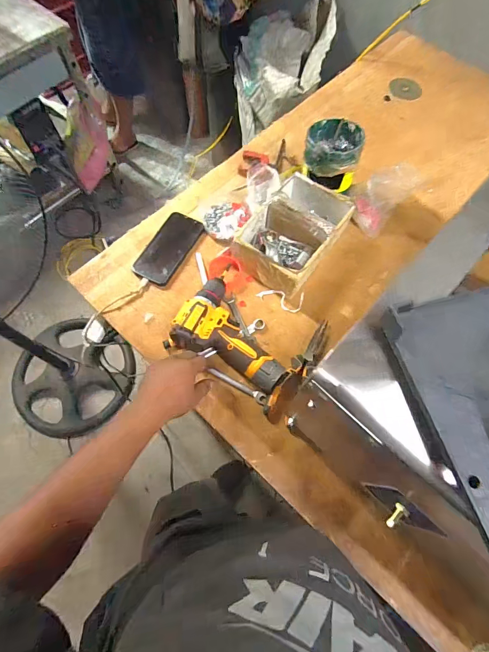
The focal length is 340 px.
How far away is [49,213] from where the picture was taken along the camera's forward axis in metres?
1.583

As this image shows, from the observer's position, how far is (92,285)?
0.663 m

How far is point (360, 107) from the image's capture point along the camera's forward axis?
87.4 cm

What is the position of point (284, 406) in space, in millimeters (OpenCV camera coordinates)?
(68, 135, 568)

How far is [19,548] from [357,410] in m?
0.341

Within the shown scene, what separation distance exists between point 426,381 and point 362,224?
51.0cm

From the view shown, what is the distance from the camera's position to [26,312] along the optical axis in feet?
4.828

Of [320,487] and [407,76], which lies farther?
[407,76]

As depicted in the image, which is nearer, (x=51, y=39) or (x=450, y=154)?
(x=450, y=154)

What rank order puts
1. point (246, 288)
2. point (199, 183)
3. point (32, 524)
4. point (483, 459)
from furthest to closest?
point (199, 183), point (246, 288), point (32, 524), point (483, 459)

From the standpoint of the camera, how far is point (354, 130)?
676 mm

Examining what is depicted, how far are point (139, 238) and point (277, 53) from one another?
934 mm

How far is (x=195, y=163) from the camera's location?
173.9 centimetres

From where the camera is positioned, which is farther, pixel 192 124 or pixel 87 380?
pixel 192 124

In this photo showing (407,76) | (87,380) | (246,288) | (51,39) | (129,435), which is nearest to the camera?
(129,435)

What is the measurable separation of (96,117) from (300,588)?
5.347ft

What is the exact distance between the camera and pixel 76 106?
1.336m

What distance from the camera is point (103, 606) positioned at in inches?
18.87

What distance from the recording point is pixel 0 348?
1.346m

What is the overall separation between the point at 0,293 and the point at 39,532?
4.404 feet

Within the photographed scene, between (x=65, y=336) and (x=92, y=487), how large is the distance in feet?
3.967

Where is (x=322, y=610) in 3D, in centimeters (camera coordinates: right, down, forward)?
(6.1, 22.1, 26.2)

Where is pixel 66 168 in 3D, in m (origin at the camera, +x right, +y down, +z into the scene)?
(-0.827, -0.733, 1.567)
